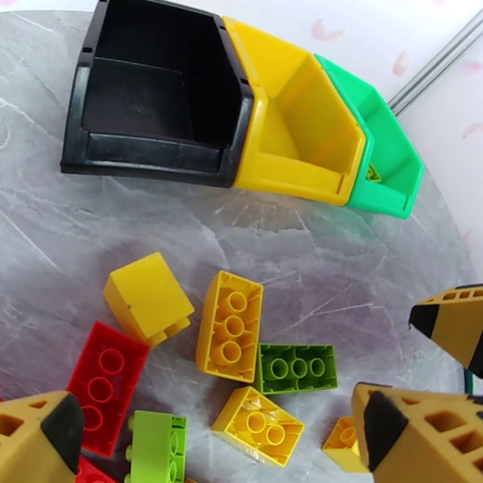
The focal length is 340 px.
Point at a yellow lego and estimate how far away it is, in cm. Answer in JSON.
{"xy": [143, 294], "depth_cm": 16.7}
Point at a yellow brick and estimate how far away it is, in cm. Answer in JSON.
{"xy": [229, 327], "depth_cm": 20.1}
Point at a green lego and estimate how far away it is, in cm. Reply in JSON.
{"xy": [287, 368], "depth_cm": 19.9}
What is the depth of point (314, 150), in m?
0.32
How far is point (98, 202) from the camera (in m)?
0.21
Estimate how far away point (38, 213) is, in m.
0.19
